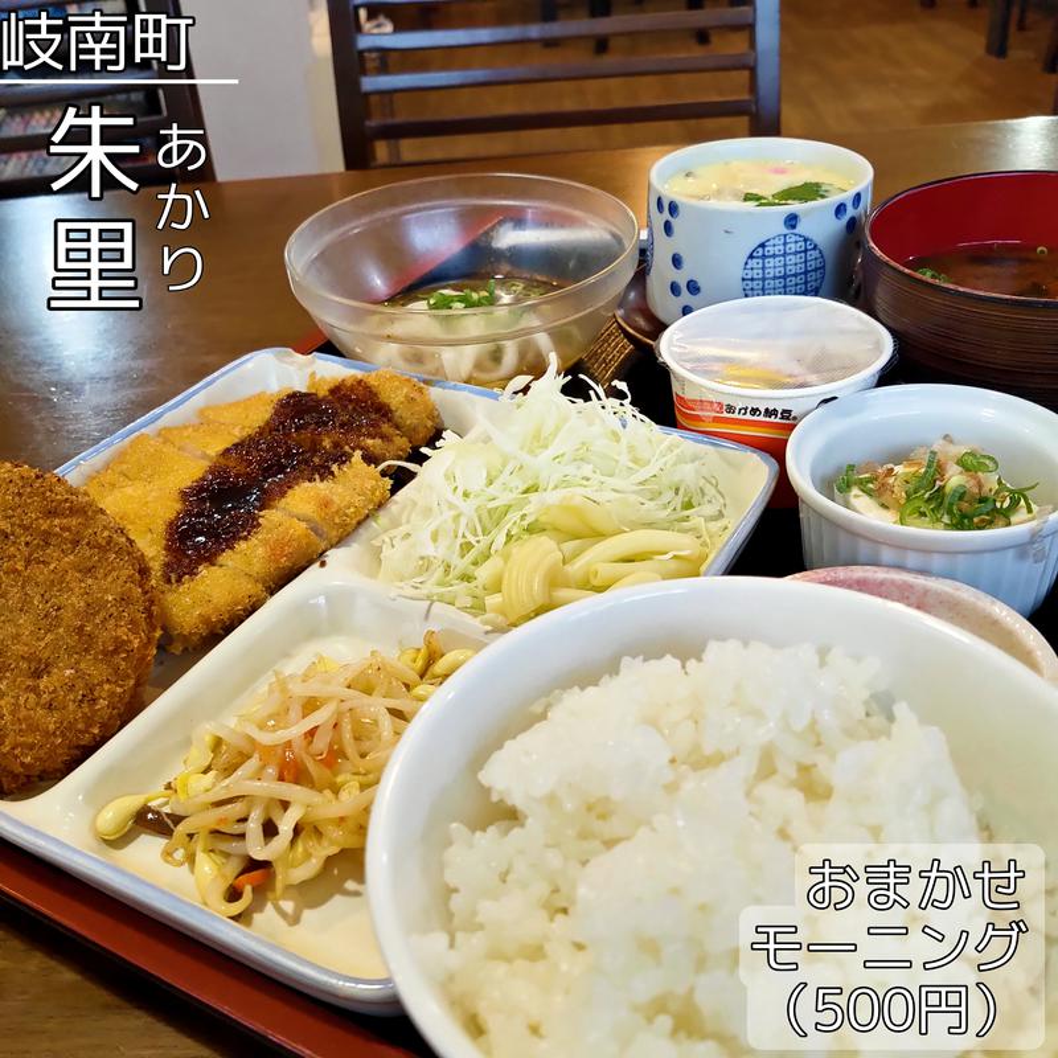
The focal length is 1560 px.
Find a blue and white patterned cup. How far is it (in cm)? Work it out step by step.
Location: (753, 232)
Edge pixels: (647, 255), (869, 203)
Apparent span = sqrt((869 - 647)^2 + (255 - 203)^2) = 228 px
Actual span ≈ 7.5 cm
Depth = focal length * actual span / apparent span = 1560 * 7.5 / 228 = 51.3 cm
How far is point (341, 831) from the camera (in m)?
0.382
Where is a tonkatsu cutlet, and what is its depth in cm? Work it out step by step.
Location: (258, 489)
Edge pixels: (147, 558), (425, 389)
Apparent span = sqrt((425 - 147)^2 + (558 - 389)^2) = 325 px
Actual span ≈ 10.0 cm
Depth = focal length * actual span / apparent span = 1560 * 10.0 / 325 = 48.0 cm
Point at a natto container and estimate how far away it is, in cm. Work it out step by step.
Location: (769, 366)
Edge pixels: (673, 388), (890, 340)
Apparent span = sqrt((890 - 673)^2 + (388 - 340)^2) = 222 px
Actual span ≈ 6.8 cm
Depth = focal length * actual span / apparent span = 1560 * 6.8 / 222 = 47.8 cm
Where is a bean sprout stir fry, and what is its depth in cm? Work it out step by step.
Location: (286, 775)
Edge pixels: (167, 862), (471, 651)
Apparent span = sqrt((471 - 167)^2 + (862 - 651)^2) = 370 px
Actual span ≈ 9.4 cm
Depth = focal length * actual span / apparent span = 1560 * 9.4 / 370 = 39.6 cm
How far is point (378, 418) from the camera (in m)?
0.504
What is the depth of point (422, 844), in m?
0.328
